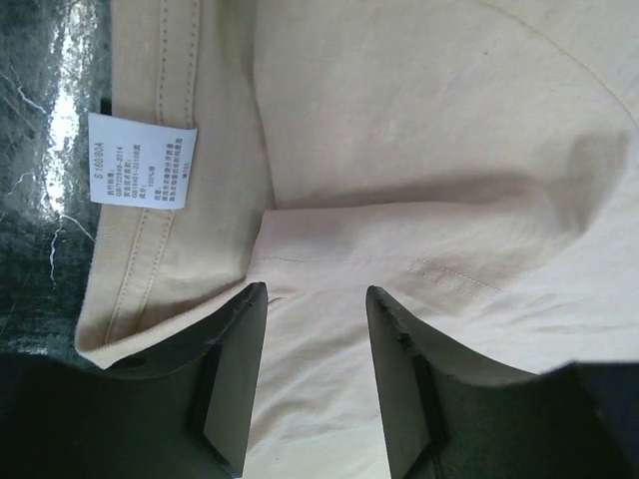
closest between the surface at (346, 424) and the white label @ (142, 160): The white label @ (142, 160).
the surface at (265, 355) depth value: 20.5 centimetres.
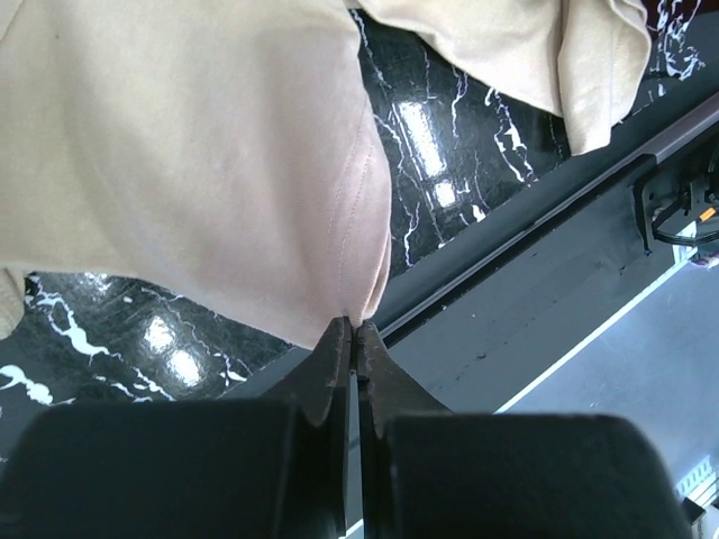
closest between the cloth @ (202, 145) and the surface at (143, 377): The cloth @ (202, 145).
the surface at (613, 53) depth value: 27.4 centimetres.
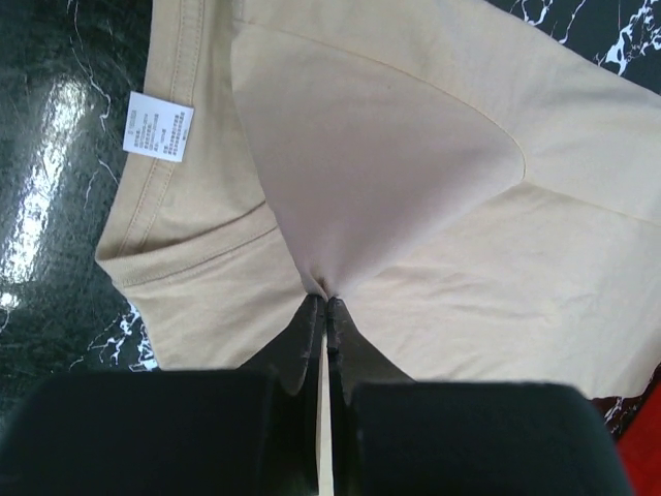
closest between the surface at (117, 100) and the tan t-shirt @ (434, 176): The surface at (117, 100).
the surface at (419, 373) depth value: 37.4 centimetres.
